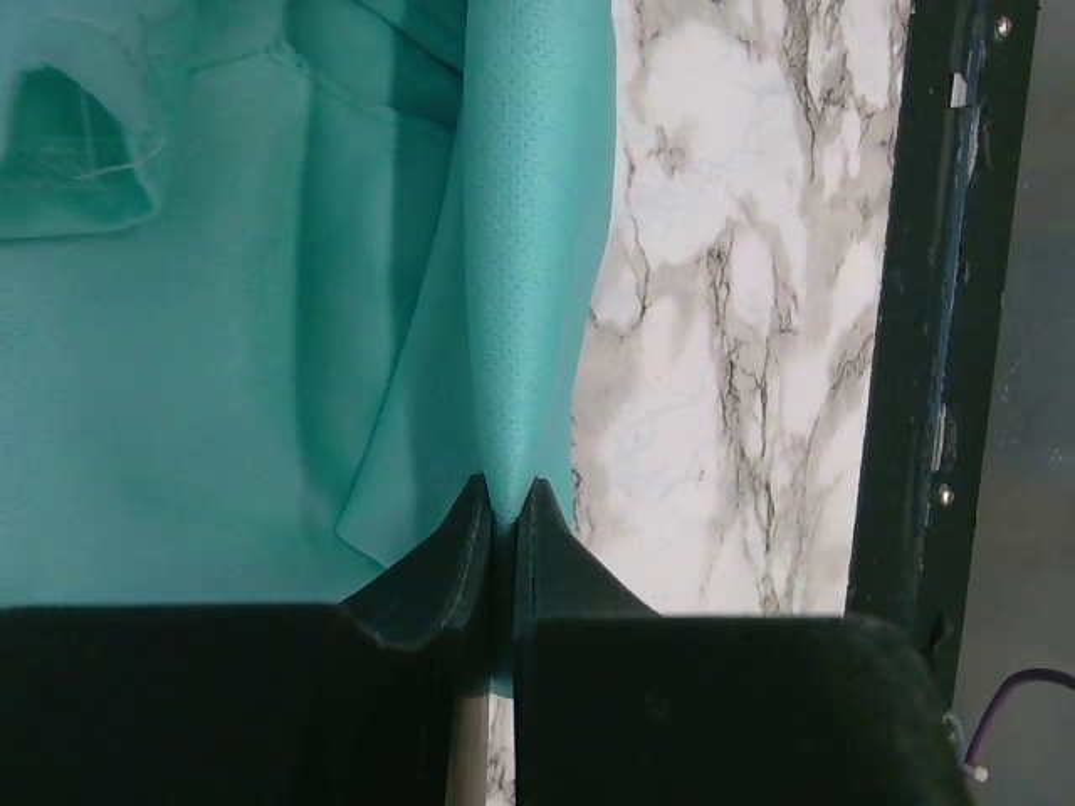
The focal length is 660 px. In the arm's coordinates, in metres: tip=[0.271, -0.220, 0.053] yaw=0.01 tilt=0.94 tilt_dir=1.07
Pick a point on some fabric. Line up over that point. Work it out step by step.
Fabric: pixel (304, 227)
Where the gripper would land: (449, 471)
Error right in the picture: about -0.037 m
Error up in the picture: about 0.059 m
Picture right, in the arm's axes = (cos(yaw), sin(yaw)) = (cos(0.01), sin(0.01)) = (1.000, 0.010)
Picture up, in the arm's axes = (-sin(yaw), cos(yaw)) = (-0.010, 1.000)
Move = error right * picture right + error up * picture up = -0.037 * (1.000, 0.010) + 0.059 * (-0.010, 1.000) = (-0.038, 0.059) m
Target = tip + move = (0.271, -0.220) + (-0.038, 0.059) = (0.233, -0.161) m
Distance to move = sqrt((-0.038)^2 + 0.059^2) = 0.070 m
Lined up before moving (within 0.02 m)? 0.070 >= 0.02, so no
